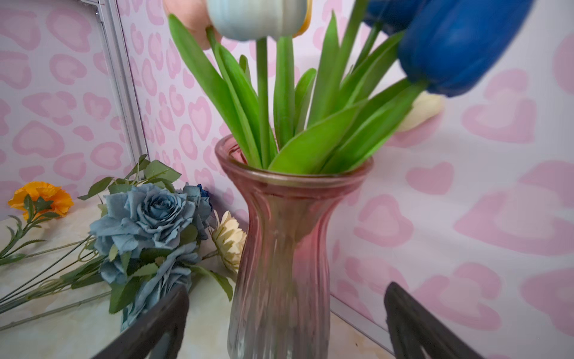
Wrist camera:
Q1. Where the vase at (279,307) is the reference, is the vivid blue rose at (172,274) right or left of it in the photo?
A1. Left

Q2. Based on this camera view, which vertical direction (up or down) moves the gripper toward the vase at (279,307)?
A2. Down

